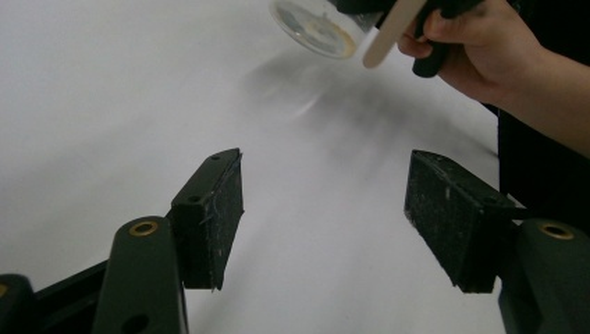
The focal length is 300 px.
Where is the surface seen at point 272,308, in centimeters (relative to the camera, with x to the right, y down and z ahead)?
(-1.3, 7.6, 16.3)

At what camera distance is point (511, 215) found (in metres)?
0.069

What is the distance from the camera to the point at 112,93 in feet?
0.646

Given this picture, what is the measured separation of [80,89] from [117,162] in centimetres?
5.9

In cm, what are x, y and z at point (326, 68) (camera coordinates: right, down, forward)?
(3.3, -10.5, 32.3)

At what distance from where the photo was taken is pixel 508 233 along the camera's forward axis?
70 mm

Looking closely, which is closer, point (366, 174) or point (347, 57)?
point (366, 174)

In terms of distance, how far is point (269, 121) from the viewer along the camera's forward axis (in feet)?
0.795

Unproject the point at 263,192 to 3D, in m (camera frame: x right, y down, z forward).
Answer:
(-0.021, 0.017, 0.202)

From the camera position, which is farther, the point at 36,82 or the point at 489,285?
the point at 36,82

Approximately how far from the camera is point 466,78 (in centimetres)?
26.3

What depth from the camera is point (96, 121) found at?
0.182 meters

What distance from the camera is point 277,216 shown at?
0.197m

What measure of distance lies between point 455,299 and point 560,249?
0.189 m

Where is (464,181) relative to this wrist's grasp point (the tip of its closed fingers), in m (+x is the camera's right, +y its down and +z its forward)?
(0.035, 0.002, -0.031)

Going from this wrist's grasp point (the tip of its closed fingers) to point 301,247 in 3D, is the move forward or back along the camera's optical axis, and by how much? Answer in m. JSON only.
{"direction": "forward", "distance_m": 0.079}

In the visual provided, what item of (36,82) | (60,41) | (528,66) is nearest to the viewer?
(36,82)

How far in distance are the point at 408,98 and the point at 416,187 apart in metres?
0.290

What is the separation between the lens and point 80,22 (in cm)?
22.0

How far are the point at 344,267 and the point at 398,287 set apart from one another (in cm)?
4.2

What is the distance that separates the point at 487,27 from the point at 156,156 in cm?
25.0

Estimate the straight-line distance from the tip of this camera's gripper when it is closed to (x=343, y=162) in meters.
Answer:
0.143

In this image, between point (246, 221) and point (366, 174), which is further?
point (366, 174)

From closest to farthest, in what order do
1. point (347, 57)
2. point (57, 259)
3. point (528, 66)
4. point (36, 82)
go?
point (57, 259)
point (36, 82)
point (528, 66)
point (347, 57)

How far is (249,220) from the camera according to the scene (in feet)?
0.613

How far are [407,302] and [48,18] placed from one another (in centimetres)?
31.5

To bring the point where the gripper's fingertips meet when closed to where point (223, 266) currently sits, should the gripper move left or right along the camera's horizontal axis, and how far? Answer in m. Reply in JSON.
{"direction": "left", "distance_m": 0.030}
